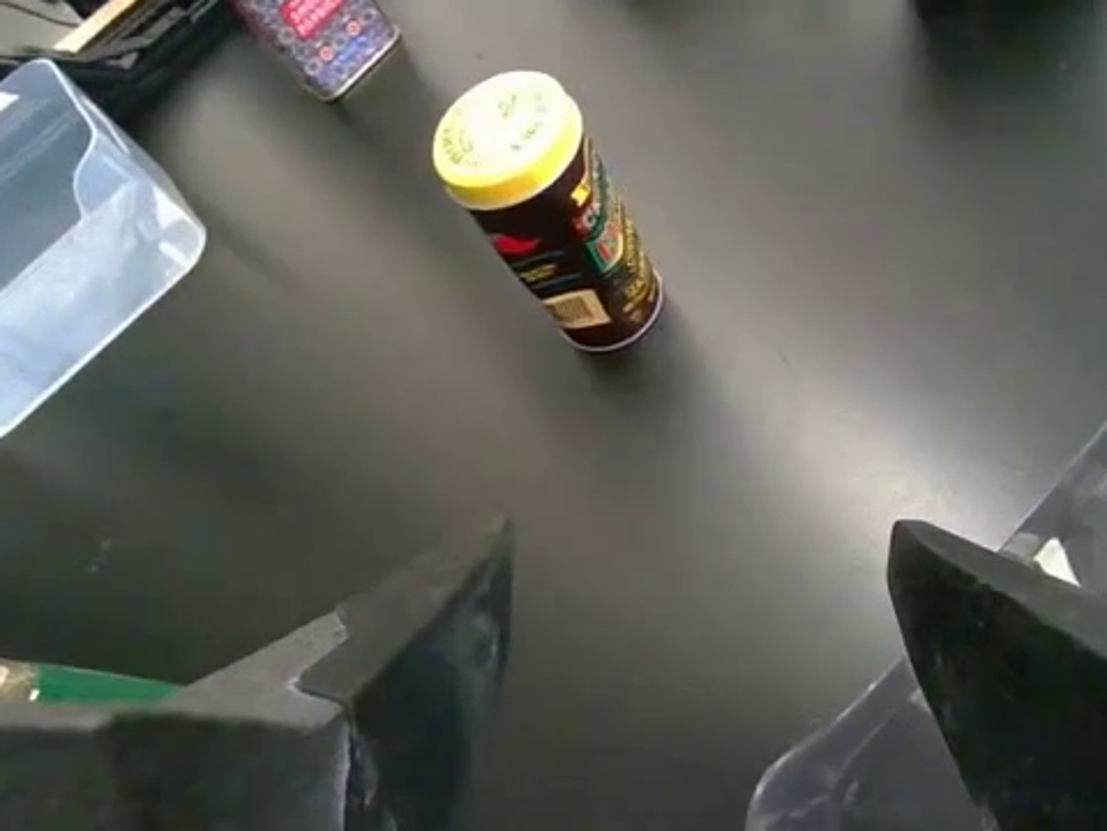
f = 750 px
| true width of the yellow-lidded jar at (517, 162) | 1.9 inches. |
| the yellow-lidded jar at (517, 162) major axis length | 4.7 inches. |
